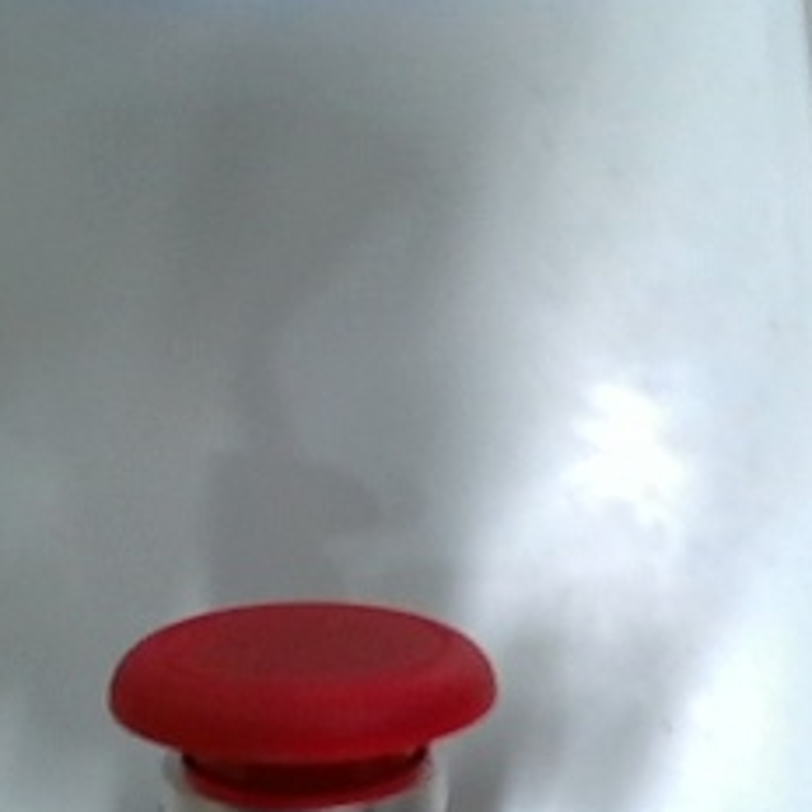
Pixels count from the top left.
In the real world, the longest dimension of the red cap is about 1.7 inches.
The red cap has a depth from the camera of 6.0 inches.
